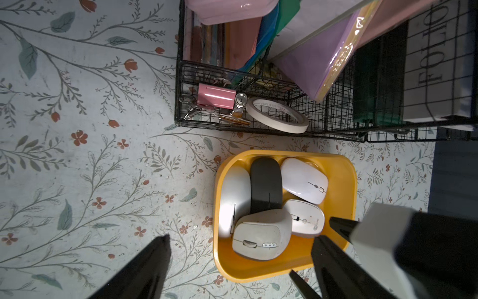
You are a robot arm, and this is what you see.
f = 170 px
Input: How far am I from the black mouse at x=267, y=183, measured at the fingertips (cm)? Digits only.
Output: 17.6
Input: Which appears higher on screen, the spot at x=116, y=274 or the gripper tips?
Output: the gripper tips
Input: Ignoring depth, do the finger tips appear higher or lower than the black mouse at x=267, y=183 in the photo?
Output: lower
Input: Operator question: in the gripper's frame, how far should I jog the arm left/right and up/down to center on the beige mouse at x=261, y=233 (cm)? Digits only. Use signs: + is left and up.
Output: (-3.2, -11.2)
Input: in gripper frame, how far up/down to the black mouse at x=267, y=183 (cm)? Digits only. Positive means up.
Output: -7.7
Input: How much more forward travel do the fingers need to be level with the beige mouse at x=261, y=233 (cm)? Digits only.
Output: 9.5
